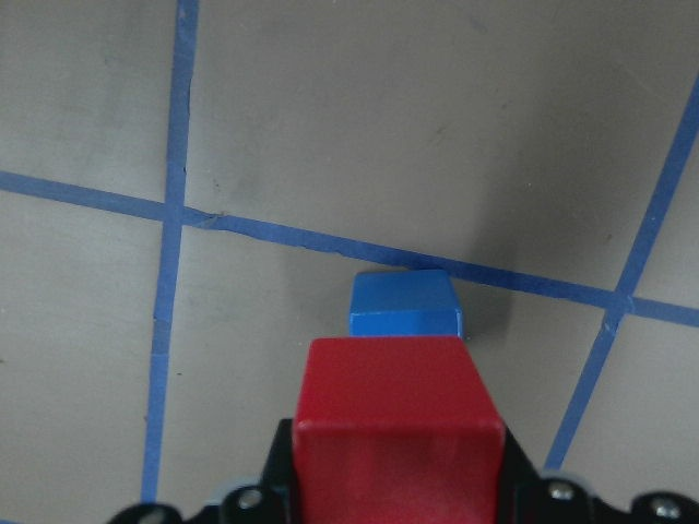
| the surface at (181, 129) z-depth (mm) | 247 |
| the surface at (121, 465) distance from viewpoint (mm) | 317 |
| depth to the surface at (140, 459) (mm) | 315 |
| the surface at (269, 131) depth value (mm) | 246 |
